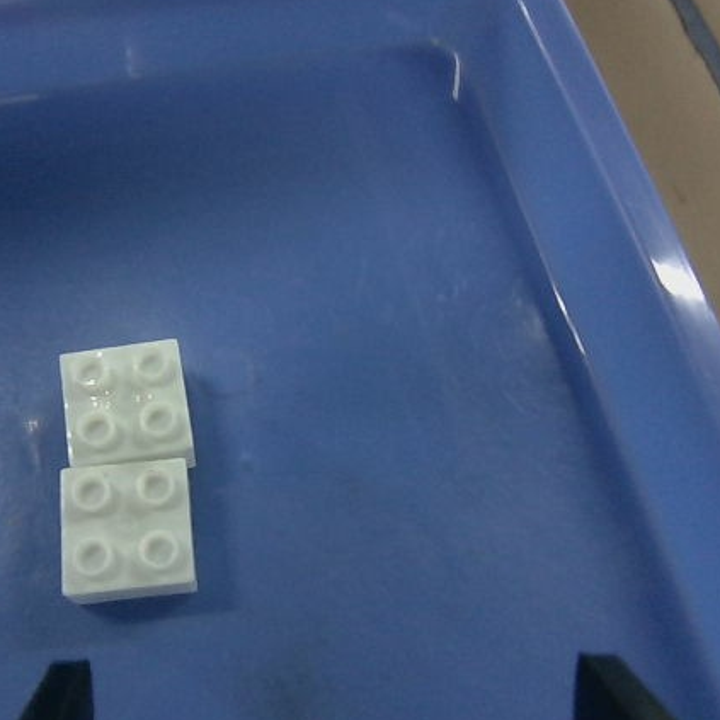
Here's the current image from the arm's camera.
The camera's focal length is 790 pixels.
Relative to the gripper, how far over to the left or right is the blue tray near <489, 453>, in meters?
0.05 m to the right, roughly.
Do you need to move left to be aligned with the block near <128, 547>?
Yes.
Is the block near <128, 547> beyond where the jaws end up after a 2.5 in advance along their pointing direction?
No.
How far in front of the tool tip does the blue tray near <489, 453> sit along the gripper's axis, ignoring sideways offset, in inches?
Approx. 3 in.
